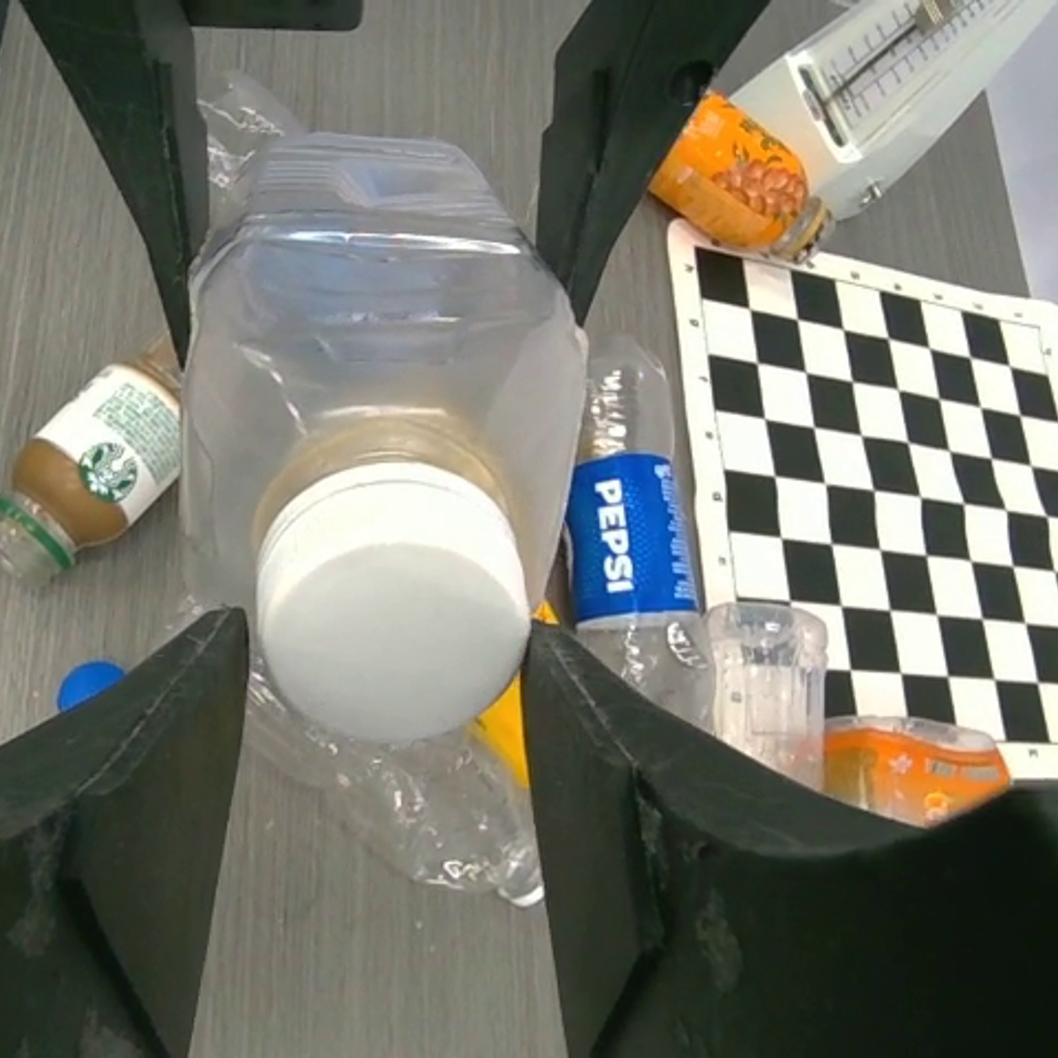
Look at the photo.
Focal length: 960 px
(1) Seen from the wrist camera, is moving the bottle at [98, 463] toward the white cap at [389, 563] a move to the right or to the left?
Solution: Right
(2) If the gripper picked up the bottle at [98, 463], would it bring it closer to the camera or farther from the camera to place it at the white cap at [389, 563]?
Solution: Closer
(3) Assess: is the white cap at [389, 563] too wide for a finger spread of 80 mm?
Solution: No
